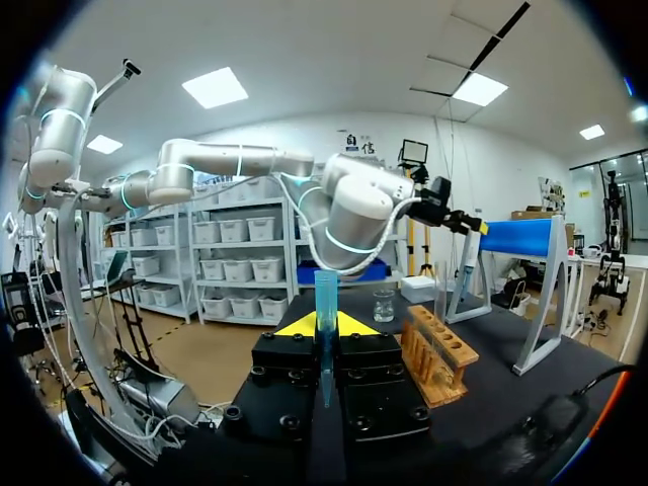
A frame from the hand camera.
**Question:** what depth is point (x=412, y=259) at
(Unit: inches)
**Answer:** 75.1in

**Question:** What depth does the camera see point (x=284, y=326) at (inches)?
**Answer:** 22.6in

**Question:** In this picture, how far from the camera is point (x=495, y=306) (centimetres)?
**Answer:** 49.5cm

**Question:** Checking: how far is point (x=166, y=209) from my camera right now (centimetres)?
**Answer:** 210.9cm

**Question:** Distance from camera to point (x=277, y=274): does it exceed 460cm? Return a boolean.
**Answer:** false

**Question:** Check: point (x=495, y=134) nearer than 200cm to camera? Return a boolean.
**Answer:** false

